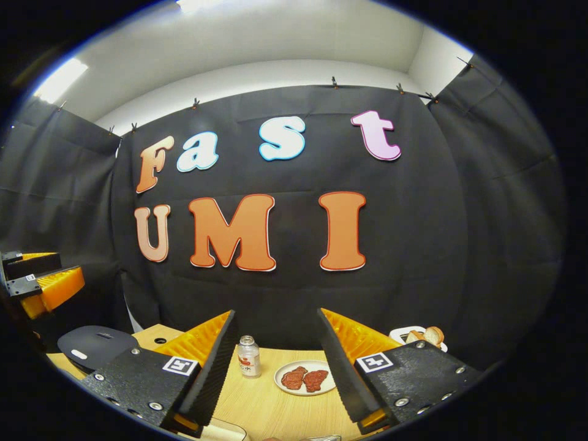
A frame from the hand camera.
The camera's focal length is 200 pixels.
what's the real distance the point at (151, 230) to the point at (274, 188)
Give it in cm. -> 59.7cm
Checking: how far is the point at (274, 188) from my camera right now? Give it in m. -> 0.728m
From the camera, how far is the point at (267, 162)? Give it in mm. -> 735mm
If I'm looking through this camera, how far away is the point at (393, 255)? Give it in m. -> 0.672m
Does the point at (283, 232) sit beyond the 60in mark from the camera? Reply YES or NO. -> NO
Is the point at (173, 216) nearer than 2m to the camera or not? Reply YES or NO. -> YES
